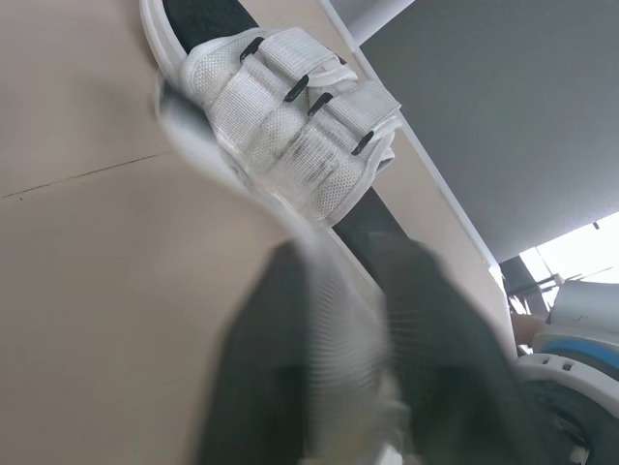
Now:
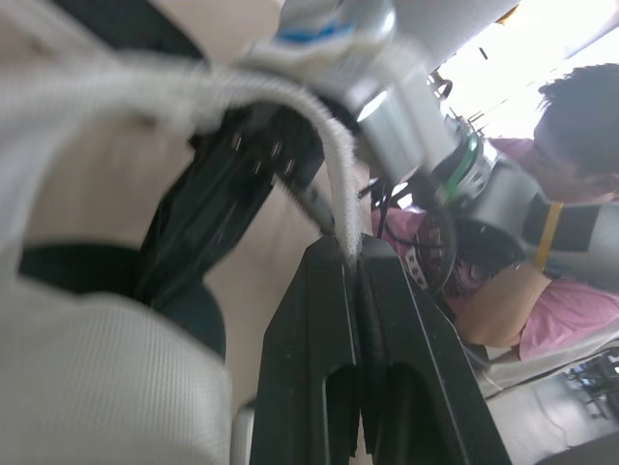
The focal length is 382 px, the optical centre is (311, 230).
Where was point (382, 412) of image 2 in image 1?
on the gripper
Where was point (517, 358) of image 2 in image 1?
out of view
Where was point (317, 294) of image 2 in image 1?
on the gripper
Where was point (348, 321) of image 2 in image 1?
on the gripper
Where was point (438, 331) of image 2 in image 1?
on the gripper
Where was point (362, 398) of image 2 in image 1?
on the gripper
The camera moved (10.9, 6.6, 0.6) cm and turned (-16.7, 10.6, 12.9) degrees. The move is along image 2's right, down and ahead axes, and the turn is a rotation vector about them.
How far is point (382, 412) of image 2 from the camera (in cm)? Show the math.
Same point in image 1: it moves with the camera, so can't triangulate
Estimated depth ≈ 6.0 cm
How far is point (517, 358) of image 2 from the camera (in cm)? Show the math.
Same point in image 1: out of view, so can't triangulate
Estimated depth ≈ 85.8 cm
